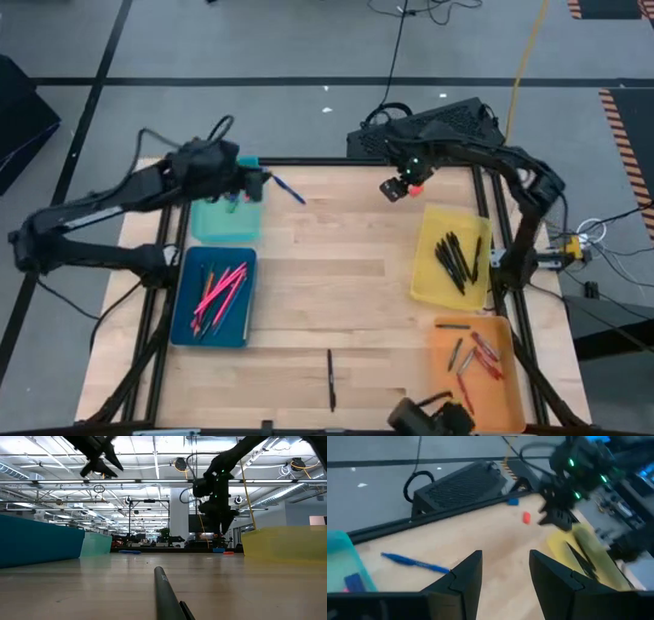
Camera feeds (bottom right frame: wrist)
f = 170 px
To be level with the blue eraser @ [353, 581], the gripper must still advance 130 millimeters.
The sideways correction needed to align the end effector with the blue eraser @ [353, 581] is 241 millimeters to the left.
